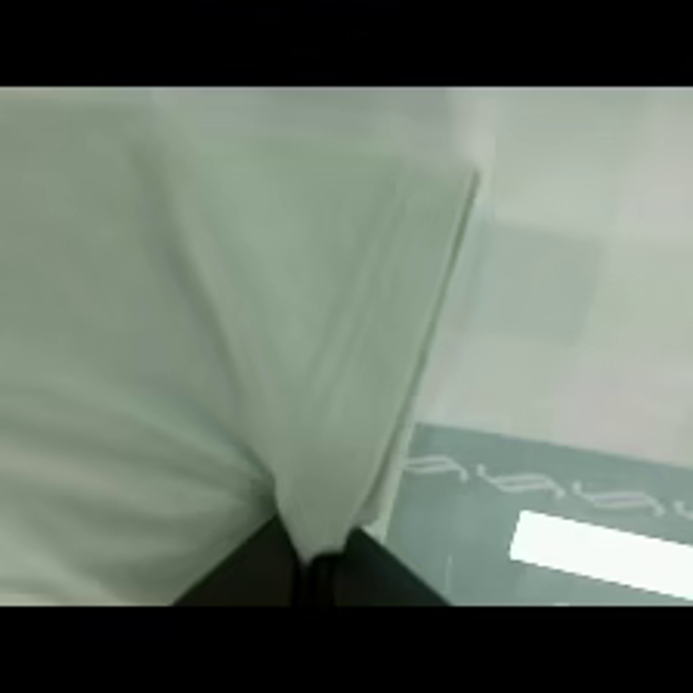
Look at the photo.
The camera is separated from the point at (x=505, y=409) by 0.273 m.
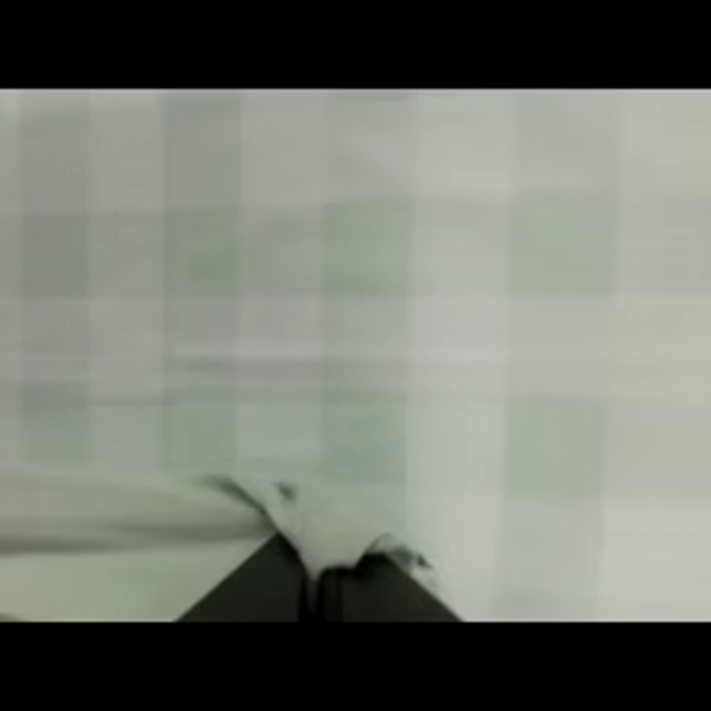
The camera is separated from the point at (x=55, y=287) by 0.358 m.
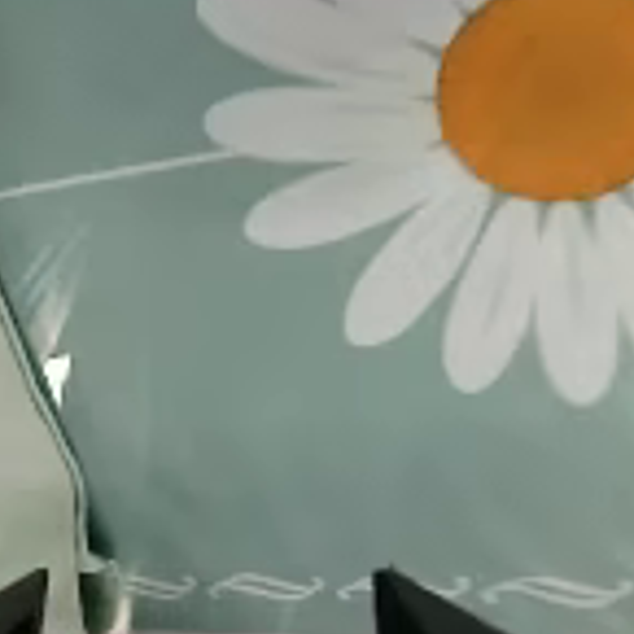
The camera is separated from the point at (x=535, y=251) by 0.202 m.
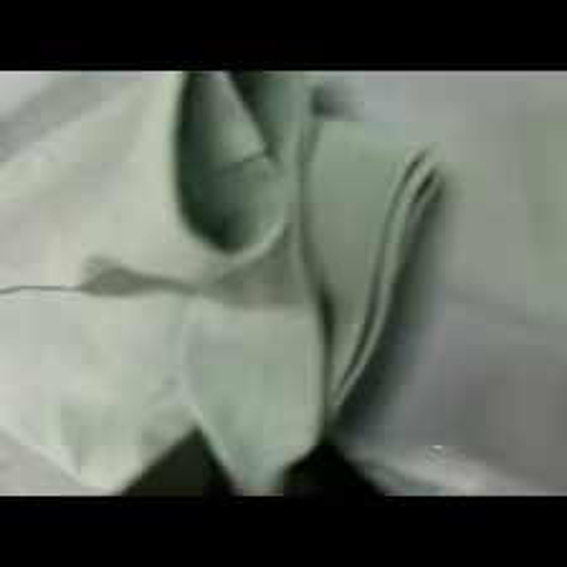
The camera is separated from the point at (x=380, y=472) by 0.140 m.
